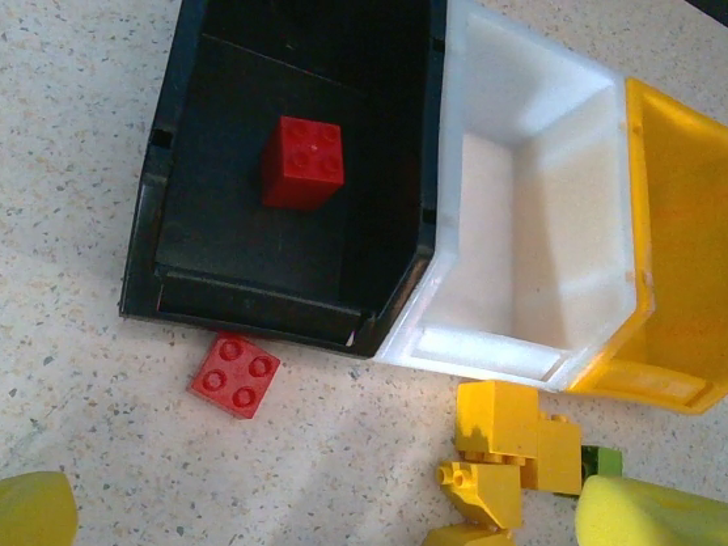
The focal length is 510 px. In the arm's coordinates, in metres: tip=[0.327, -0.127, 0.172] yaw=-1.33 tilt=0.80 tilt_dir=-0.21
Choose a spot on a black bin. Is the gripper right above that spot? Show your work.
Black bin: pixel (324, 278)
Spot straight below the gripper: (185, 460)
Offset right in the picture ≈ 0.068 m
Offset up in the picture ≈ 0.095 m
Picture right, in the arm's axes = (cos(yaw), sin(yaw)) = (cos(-1.33), sin(-1.33)) = (0.238, -0.971)
Picture up, in the arm's axes = (-sin(yaw), cos(yaw)) = (0.971, 0.238)
Move = offset right × picture right + offset up × picture up = 0.068 × (0.238, -0.971) + 0.095 × (0.971, 0.238) = (0.108, -0.043) m
Target = tip + move = (0.327, -0.127) + (0.108, -0.043) = (0.435, -0.170) m
Length of the move = √(0.108² + (-0.043)²) = 0.116 m
Lined up (within 0.02 m)? 0.116 ≥ 0.02, so no
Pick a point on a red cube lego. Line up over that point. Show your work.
Red cube lego: pixel (304, 151)
Spot straight below the gripper: (185, 460)
Offset right in the picture ≈ 0.041 m
Offset up in the picture ≈ 0.144 m
Picture right, in the arm's axes = (cos(yaw), sin(yaw)) = (cos(-1.33), sin(-1.33)) = (0.238, -0.971)
Picture up, in the arm's axes = (-sin(yaw), cos(yaw)) = (0.971, 0.238)
Move = offset right × picture right + offset up × picture up = 0.041 × (0.238, -0.971) + 0.144 × (0.971, 0.238) = (0.150, -0.006) m
Target = tip + move = (0.327, -0.127) + (0.150, -0.006) = (0.477, -0.133) m
Length of the move = √(0.150² + (-0.006)²) = 0.150 m
Already lined up (within 0.02 m)? 0.150 ≥ 0.02, so no
